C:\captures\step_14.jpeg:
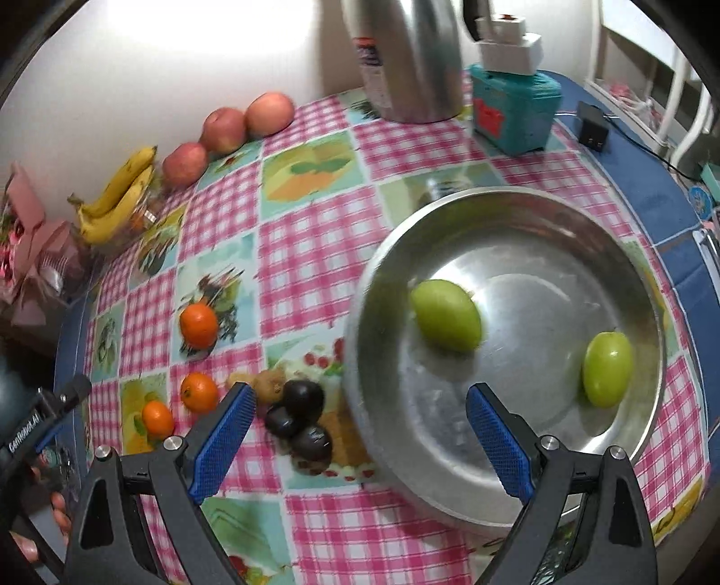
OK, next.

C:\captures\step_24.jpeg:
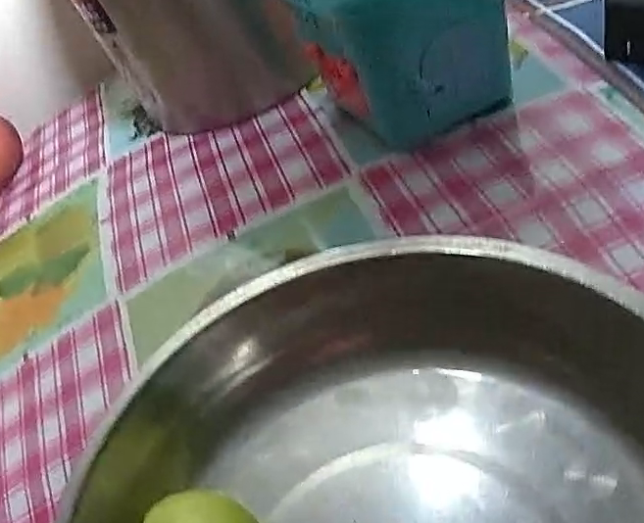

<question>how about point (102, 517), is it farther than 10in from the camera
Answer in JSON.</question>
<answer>{"value": false}</answer>
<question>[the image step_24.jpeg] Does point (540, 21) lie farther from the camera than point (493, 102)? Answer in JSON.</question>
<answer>{"value": true}</answer>
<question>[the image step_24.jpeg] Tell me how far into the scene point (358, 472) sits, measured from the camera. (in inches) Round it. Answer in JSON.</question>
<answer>{"value_in": 7}</answer>
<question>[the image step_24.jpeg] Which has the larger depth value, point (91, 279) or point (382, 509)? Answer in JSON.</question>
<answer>{"value": "point (91, 279)"}</answer>
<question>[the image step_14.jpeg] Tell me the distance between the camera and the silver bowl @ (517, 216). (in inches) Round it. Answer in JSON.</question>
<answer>{"value_in": 7}</answer>
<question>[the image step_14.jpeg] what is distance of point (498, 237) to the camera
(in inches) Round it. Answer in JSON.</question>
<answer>{"value_in": 7}</answer>
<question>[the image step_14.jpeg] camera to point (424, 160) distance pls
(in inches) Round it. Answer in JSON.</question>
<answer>{"value_in": 9}</answer>
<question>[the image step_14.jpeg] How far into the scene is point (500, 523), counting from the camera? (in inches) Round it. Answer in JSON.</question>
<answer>{"value_in": 4}</answer>
